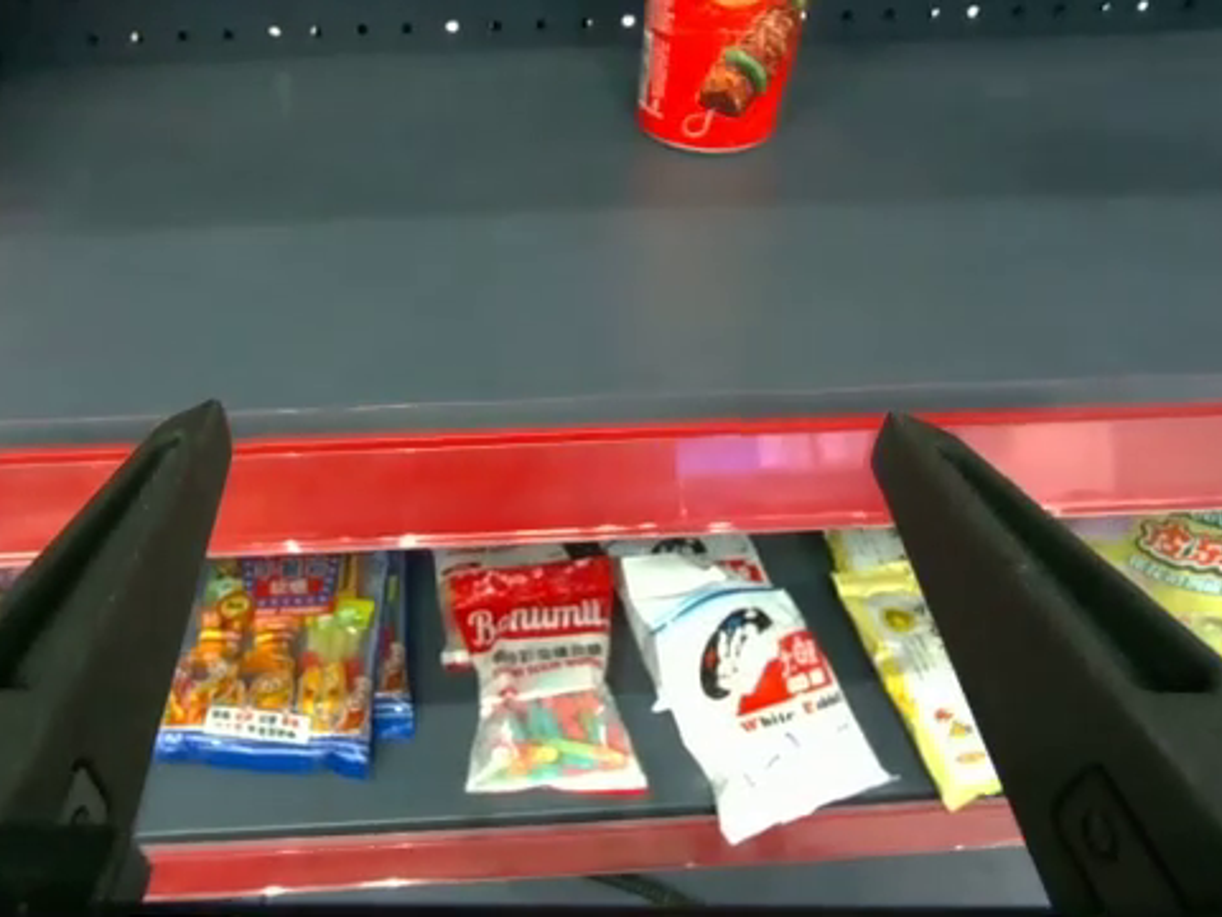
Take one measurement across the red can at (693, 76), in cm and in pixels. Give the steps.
Physical span ≈ 6.1 cm
Opposite edges: (642, 76), (787, 76)
Span in the image = 787 - 642 = 145 px
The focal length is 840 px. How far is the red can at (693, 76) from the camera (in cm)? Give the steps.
Distance from the camera = focal length * physical span / span in the image = 840 * 6.1 / 145 = 35.3 cm
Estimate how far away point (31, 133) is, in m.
0.40
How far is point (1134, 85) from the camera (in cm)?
43.6
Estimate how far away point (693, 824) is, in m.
0.55
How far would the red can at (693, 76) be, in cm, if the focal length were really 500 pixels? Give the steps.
Distance from the camera = focal length * physical span / span in the image = 500 * 6.1 / 145 = 21.0 cm
